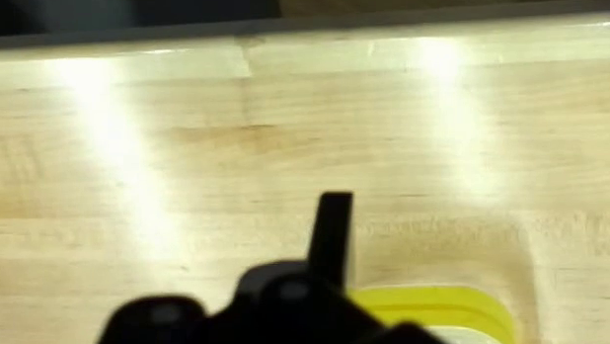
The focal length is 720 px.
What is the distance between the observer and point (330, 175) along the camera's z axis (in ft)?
1.258

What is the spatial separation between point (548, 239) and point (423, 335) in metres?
0.285

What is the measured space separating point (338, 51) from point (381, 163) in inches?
2.42

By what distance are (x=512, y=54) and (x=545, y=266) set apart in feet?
0.378

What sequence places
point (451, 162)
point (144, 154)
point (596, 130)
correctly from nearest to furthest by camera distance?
point (596, 130) → point (451, 162) → point (144, 154)

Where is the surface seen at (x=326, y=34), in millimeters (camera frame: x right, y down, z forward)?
(11, -68, 356)

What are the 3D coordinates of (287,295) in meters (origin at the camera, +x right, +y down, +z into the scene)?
(-0.002, 0.019, 0.115)

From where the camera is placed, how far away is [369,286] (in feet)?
1.324

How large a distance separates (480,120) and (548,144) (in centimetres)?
3.5

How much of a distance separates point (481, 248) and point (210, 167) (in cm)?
15.1

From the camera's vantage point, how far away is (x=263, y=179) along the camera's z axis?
39.7cm

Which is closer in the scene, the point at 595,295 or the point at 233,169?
the point at 595,295

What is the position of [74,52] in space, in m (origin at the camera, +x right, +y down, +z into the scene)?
(-0.118, -0.063, 0.402)

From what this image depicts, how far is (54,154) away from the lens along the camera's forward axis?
16.94 inches

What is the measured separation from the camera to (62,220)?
17.66 inches

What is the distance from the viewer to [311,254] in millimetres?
133

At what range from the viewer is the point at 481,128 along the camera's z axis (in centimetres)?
34.7

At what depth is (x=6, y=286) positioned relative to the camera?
48.2cm

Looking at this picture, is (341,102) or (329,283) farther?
(341,102)

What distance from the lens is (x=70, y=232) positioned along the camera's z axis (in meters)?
0.451

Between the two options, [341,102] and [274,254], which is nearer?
[341,102]

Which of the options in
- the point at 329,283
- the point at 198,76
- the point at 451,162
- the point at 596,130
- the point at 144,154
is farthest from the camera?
the point at 144,154

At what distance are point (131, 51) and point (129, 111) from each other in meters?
0.033
